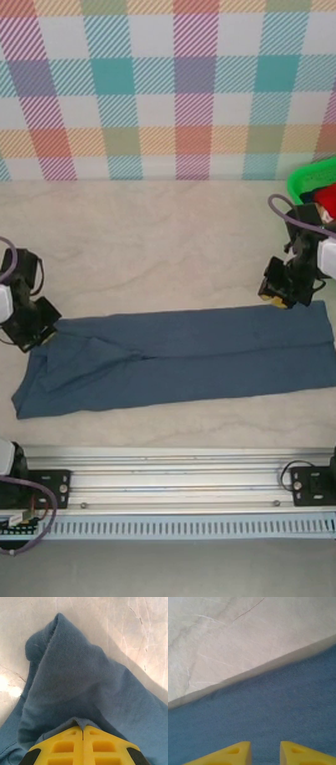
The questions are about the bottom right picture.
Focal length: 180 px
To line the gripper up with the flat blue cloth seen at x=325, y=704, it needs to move 5 cm right.
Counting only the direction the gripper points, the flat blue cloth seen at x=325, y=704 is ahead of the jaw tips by 5 cm.
